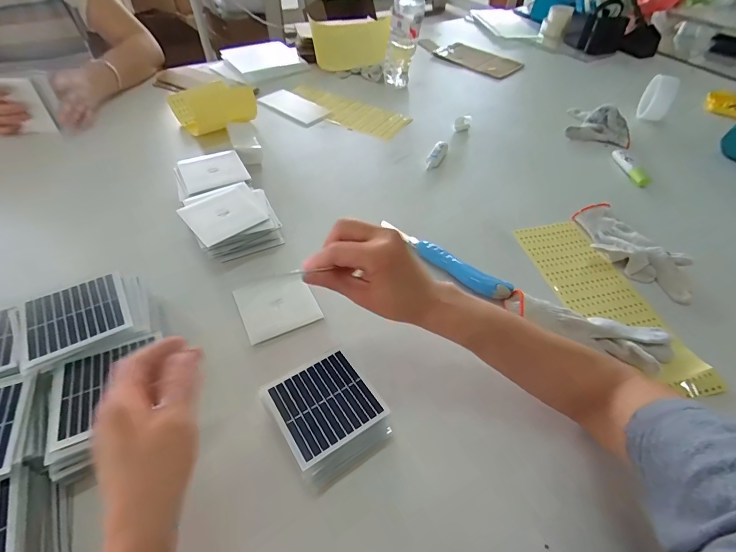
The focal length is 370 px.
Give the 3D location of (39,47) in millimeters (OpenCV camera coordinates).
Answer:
(-739, -513, 881)

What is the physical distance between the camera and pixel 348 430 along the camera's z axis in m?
0.319

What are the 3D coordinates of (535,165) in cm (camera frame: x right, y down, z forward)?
(40.7, -26.6, 88.2)

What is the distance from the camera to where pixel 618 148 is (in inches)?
28.21

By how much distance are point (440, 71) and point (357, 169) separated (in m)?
0.543

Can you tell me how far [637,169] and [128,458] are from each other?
83.1 centimetres

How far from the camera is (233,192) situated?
1.765 ft

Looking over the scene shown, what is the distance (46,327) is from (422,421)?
1.257 feet

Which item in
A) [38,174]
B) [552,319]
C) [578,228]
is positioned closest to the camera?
[552,319]

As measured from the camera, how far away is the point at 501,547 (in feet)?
1.061

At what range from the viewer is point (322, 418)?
328 millimetres

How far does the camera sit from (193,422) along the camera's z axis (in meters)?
0.256

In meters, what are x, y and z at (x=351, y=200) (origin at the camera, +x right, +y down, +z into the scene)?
(-0.032, -0.150, 0.748)

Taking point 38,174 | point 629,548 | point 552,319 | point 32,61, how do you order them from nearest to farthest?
point 629,548 < point 552,319 < point 38,174 < point 32,61

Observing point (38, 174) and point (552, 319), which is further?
point (38, 174)

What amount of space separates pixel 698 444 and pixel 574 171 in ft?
2.315

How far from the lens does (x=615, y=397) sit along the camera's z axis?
0.297m

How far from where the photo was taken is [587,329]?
16.32 inches

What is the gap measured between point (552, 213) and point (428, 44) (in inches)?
26.71

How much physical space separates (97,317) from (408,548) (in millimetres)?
384

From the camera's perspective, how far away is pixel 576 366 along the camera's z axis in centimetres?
30.8

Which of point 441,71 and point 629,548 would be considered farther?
point 441,71

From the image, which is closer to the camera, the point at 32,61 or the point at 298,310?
the point at 298,310
